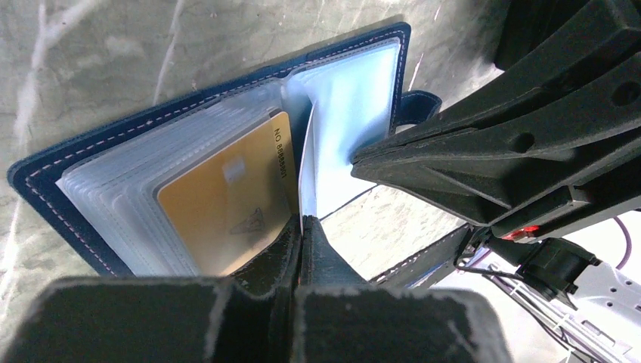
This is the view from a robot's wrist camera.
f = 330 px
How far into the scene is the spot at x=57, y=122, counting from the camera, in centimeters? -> The camera is 9 cm from the spot at x=57, y=122.
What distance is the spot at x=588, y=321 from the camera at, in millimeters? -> Depth: 663 mm.
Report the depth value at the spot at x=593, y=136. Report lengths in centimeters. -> It's roughly 11 cm from the lens.
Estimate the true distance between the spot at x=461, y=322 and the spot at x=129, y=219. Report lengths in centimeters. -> About 10 cm.
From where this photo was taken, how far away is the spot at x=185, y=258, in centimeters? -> The camera is 12 cm from the spot at x=185, y=258.
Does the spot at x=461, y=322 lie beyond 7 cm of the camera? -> nope
